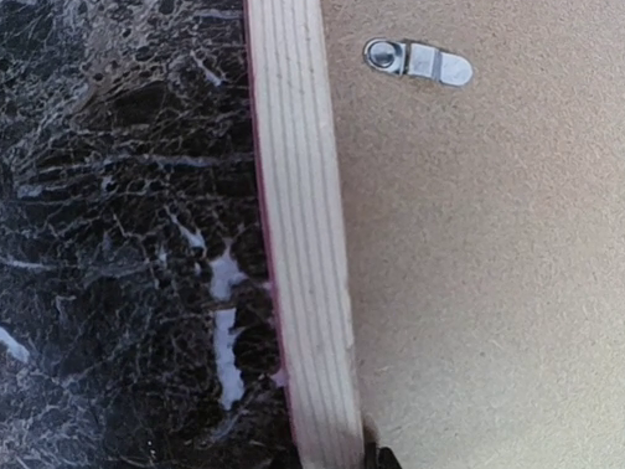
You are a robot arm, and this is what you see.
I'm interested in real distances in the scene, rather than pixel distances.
Please compute the straight-line distance between pixel column 101, row 444 and pixel column 161, row 27.
=> Roughly 106 millimetres
Pixel column 599, row 328 — depth?
=> Roughly 111 millimetres
Between pixel column 329, row 320 and pixel column 459, row 122, what's the distance?
=> Roughly 58 millimetres
Say the depth of pixel column 101, row 444.
=> Roughly 94 millimetres
Need depth of pixel column 459, row 122 from the camera.
=> Roughly 100 millimetres
Work out how far pixel column 161, row 27 is from the camera's viewpoint.
=> Roughly 89 millimetres
